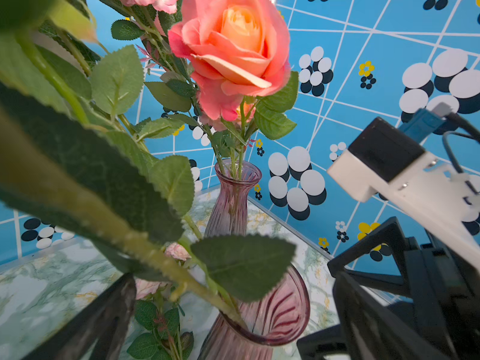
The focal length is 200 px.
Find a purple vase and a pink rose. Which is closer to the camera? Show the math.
Purple vase: at (227, 220), depth ≈ 44.1 cm
Pink rose: at (231, 35), depth ≈ 11.8 cm
Comparison: 11.8 < 44.1
Closer: pink rose
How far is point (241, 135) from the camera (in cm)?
25.6
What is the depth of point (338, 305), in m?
0.090
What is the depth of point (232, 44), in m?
0.113
